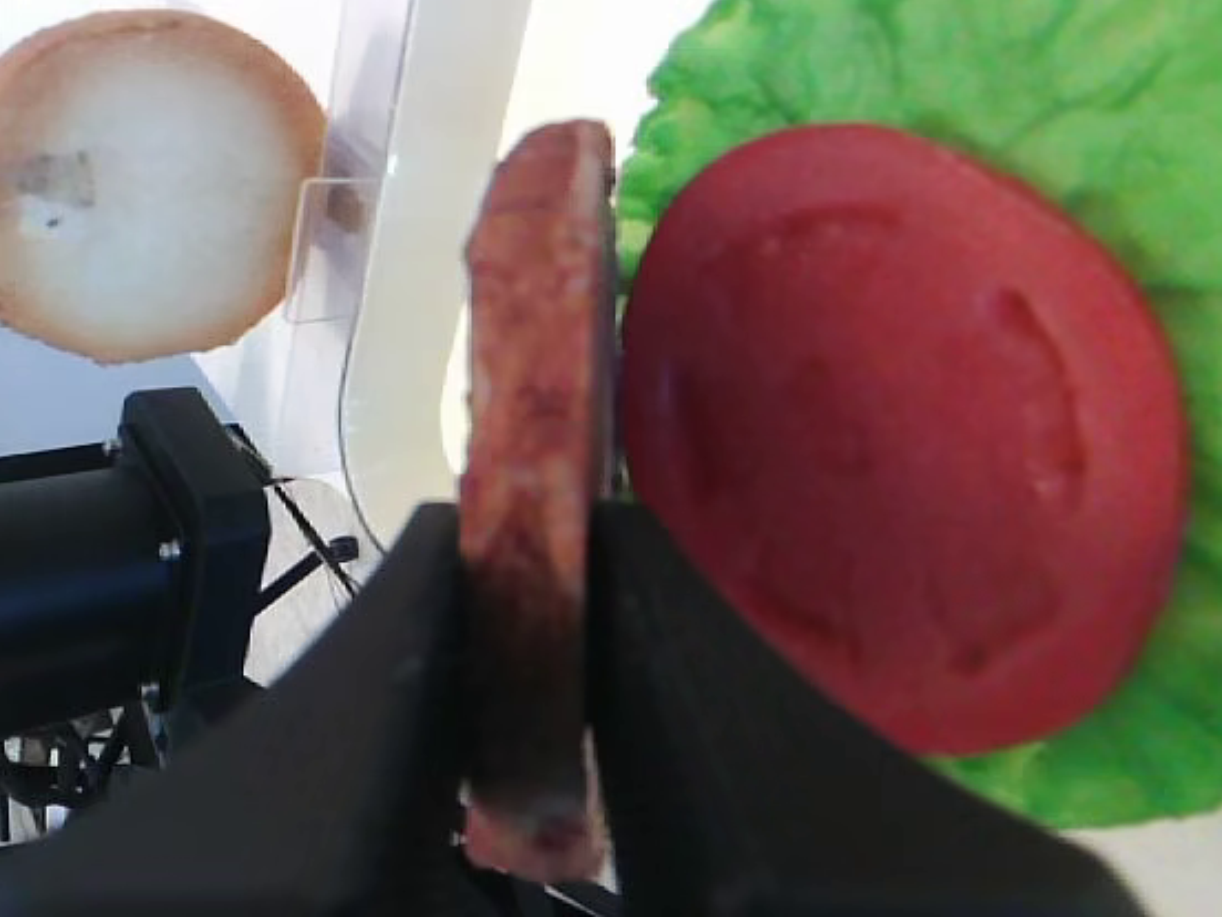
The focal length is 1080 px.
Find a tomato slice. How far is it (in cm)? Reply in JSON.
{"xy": [904, 424], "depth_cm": 13.4}
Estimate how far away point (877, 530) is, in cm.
13.9
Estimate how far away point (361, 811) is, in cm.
6.3
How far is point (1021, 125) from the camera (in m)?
0.128
